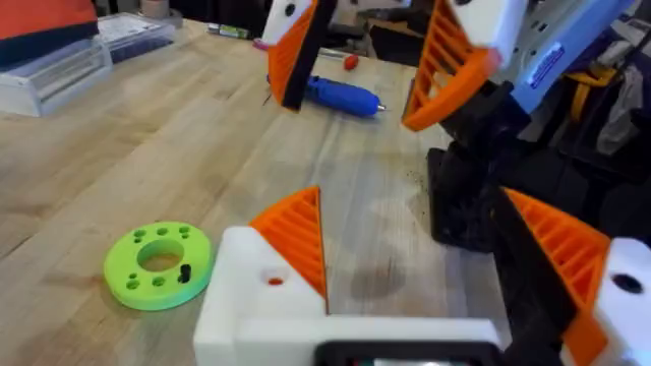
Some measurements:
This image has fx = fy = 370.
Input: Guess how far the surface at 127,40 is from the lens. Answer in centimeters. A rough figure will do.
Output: 68cm.
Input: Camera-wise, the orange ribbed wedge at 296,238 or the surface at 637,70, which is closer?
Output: The orange ribbed wedge at 296,238.
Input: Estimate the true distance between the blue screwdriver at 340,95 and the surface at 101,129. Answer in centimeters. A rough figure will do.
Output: 36cm.
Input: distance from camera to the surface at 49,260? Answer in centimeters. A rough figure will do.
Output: 33cm.
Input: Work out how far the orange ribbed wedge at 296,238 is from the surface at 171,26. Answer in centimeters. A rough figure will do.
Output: 78cm.
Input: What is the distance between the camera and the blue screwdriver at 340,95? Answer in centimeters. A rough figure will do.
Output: 62cm.
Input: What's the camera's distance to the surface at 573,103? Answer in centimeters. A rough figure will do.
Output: 147cm.
